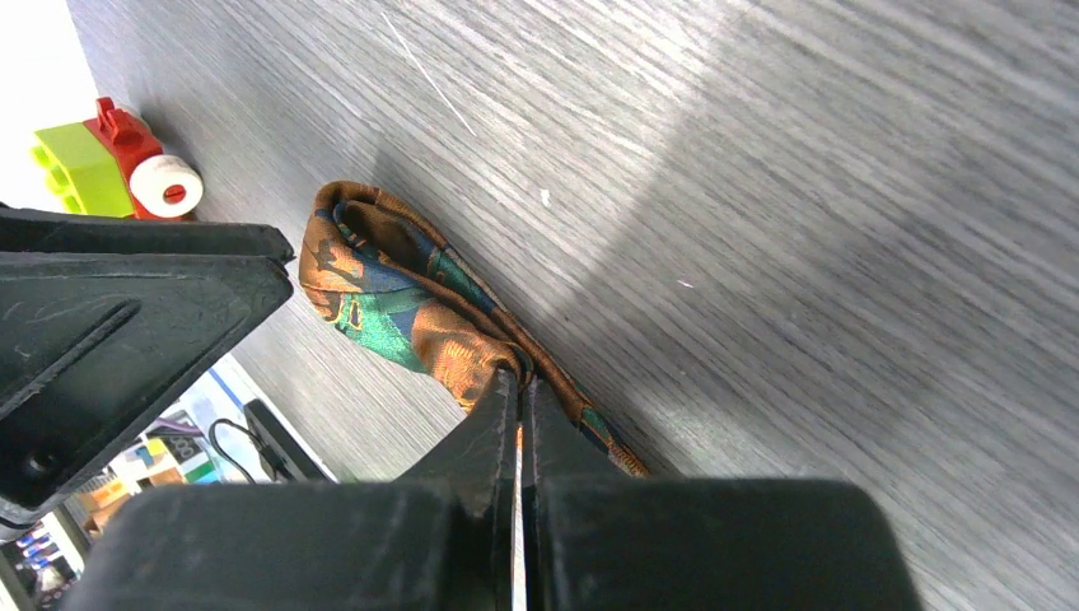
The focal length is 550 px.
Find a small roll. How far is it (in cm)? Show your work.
Pixel: (163, 172)
Opposite edges: (145, 207), (187, 166)
Span in pixels = √((187 − 145)² + (207 − 166)²) = 59 px
True span ≈ 2.7 cm
Depth = focal length × true span / span in pixels = 550 × 2.7 / 59 = 25.2 cm
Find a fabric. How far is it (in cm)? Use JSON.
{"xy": [391, 285], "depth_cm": 14.7}
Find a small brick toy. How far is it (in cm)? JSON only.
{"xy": [113, 177], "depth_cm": 24.2}
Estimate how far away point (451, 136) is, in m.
0.133
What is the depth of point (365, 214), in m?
0.151
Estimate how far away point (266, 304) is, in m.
0.152
